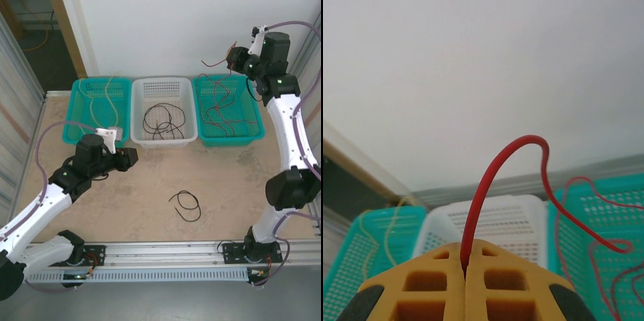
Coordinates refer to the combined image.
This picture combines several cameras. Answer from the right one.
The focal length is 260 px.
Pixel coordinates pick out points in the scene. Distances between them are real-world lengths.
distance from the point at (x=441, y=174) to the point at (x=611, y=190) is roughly 39.3 centimeters
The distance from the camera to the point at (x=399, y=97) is 47.8 centimeters.
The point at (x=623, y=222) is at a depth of 45.0 centimeters.
